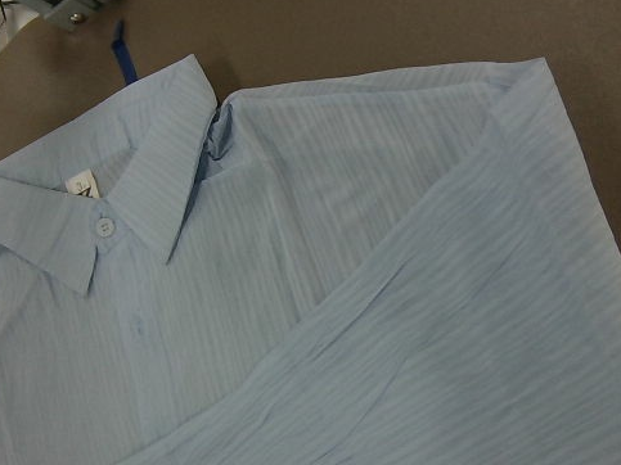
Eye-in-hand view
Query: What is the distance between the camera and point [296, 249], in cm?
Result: 32.0
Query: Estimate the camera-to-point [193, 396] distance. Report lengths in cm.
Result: 34.0
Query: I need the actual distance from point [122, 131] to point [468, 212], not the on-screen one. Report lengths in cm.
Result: 23.1
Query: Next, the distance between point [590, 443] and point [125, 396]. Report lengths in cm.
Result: 26.0
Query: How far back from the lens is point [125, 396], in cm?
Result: 36.5
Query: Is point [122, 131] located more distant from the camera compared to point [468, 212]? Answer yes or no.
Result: yes
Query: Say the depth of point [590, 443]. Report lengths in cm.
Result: 24.4
